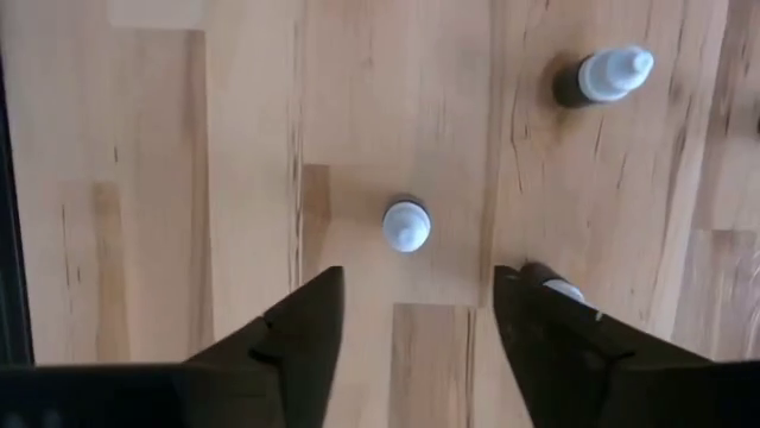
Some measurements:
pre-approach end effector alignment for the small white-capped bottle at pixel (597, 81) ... Right by 63 millimetres; up by 53 millimetres
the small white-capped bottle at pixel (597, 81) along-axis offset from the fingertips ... 48 millimetres
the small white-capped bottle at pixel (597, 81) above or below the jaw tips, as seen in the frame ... Above
